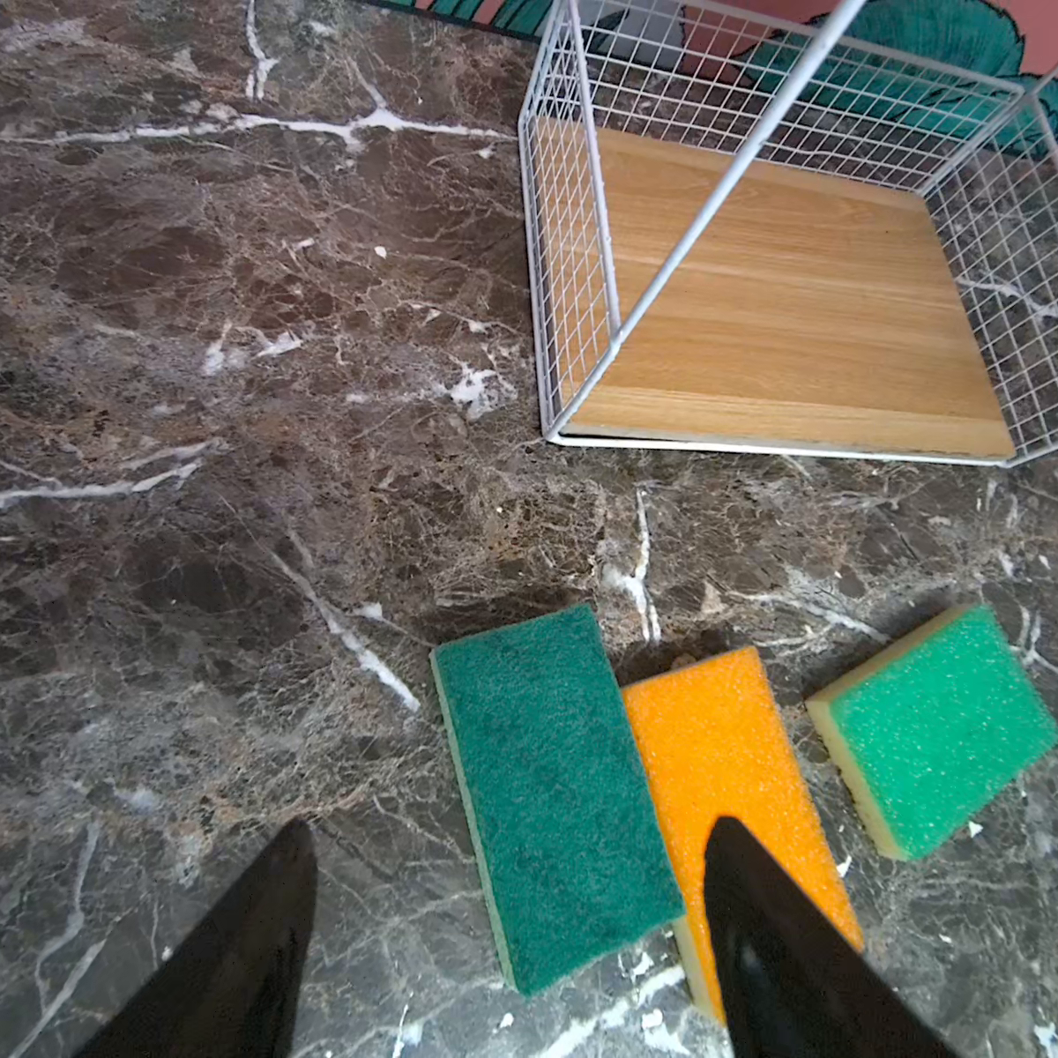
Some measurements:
1. If every pixel's y is replaced by the image height minus y, which side of the yellow sponge at pixel (x=719, y=762) does the table green sponge at pixel (x=931, y=721) land on, right or left?
Right
2. Turned a quarter turn clockwise, would the yellow sponge at pixel (x=719, y=762) sit above the table green sponge at pixel (x=931, y=721) in the picture?
Yes
